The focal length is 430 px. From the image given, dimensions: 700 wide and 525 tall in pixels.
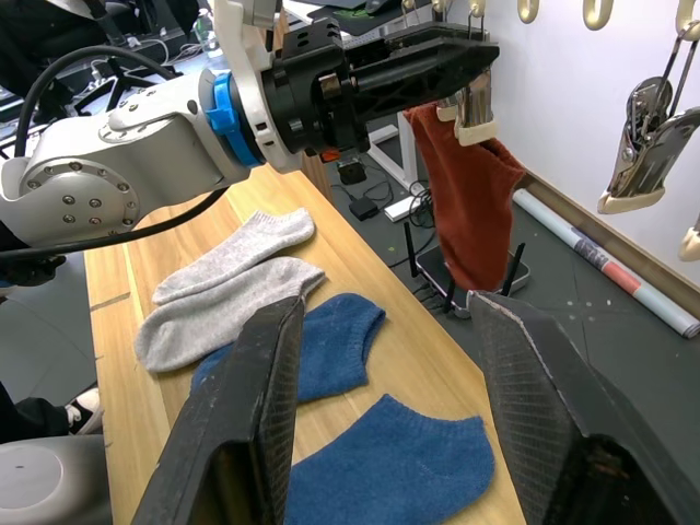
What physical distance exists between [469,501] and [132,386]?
1.006 ft

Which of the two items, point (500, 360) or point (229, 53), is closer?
point (500, 360)

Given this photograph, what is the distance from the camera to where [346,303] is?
39.8 centimetres

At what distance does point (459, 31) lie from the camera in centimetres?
21.3

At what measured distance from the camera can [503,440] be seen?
8.5 cm

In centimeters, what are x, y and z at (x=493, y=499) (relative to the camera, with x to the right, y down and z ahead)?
(9.3, 15.3, 27.3)

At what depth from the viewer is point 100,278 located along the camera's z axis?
512 millimetres

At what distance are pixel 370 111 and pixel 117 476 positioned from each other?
0.341 m

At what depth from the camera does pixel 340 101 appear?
0.214 meters

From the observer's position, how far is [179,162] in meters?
0.229

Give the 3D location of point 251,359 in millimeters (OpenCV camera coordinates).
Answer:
(-16, 16, 71)

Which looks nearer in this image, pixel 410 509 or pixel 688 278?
pixel 410 509

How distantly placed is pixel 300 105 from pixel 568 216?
46.85 inches

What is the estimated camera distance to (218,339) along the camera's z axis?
0.397 meters

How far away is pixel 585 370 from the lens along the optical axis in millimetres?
66

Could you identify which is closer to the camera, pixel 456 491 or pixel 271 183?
pixel 456 491

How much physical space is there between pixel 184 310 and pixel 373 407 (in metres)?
0.217

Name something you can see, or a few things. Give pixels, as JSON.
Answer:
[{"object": "rust-red sock", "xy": [471, 197]}]
